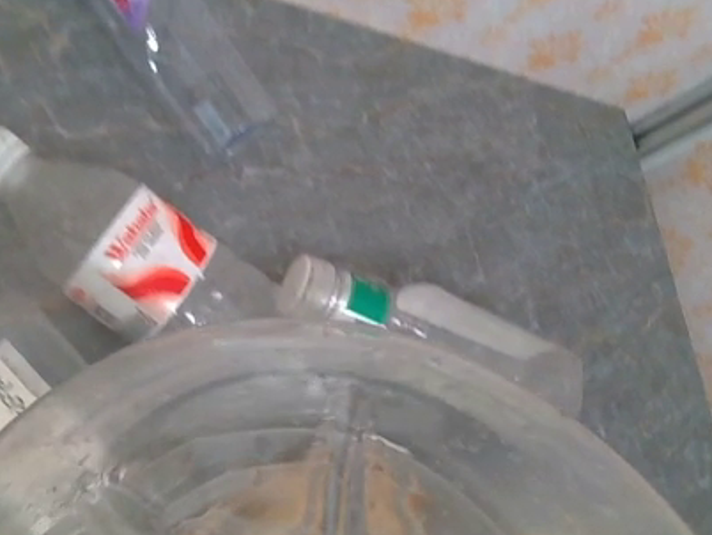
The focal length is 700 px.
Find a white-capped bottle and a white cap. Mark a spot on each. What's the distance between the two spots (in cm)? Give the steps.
White-capped bottle: at (126, 254), depth ≈ 32.8 cm
White cap: at (0, 147), depth ≈ 32.9 cm
Offset across the image ≈ 7.9 cm
Depth offset = 32.9 - 32.8 = 0.1 cm
Total distance = √(offset across the image² + depth offset²) = √(7.9² + 0.1²) = 7.9 cm
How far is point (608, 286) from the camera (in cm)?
61.7
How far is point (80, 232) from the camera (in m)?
0.326
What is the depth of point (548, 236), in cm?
59.4
